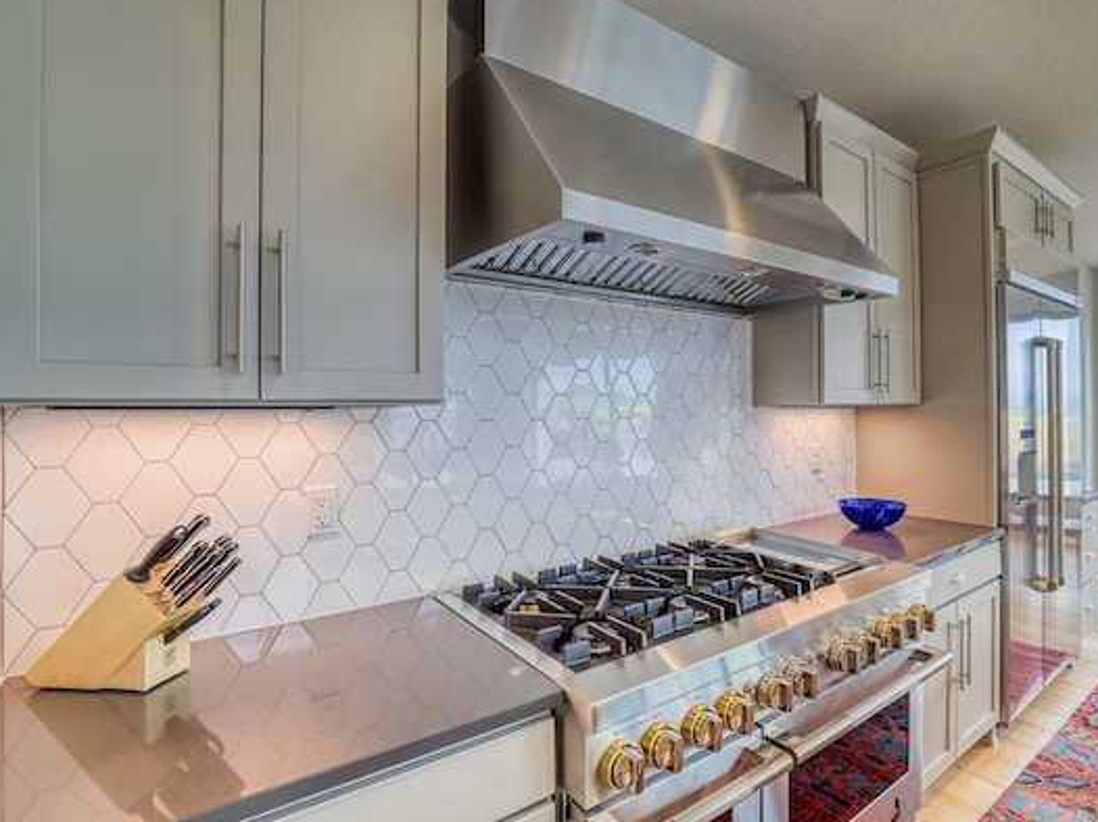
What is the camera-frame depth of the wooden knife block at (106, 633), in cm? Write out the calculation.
Edges: (32, 663), (189, 663)
True span across the line of sight ≈ 27.4 cm
Apparent span = 189 - 32 = 157 px
Focal length ≈ 610 px
Depth = focal length × true span / apparent span = 610 × 27.4 / 157 = 106.5 cm
